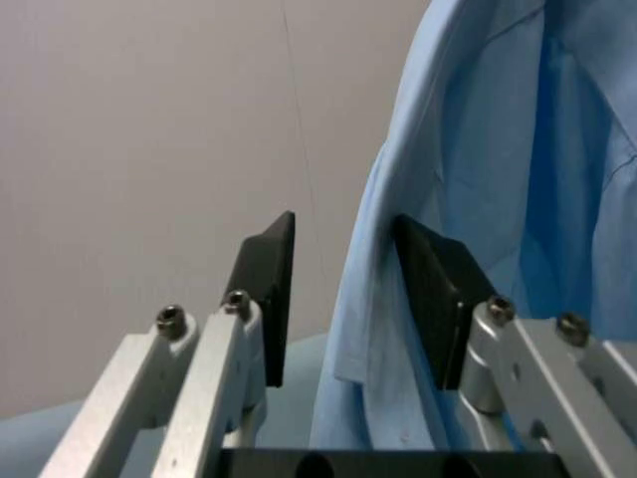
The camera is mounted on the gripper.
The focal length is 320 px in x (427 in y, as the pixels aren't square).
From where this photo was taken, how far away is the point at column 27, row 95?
68.0 cm.
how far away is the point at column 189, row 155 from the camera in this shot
That's 68.6 cm.
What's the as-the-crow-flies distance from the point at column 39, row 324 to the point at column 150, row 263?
Somewhere around 24.1 cm.
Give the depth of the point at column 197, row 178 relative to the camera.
Around 68.4 cm.
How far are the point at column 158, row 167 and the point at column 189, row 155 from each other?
I'd say 6.8 cm.
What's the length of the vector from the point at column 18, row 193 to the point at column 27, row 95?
It comes to 15.9 cm.
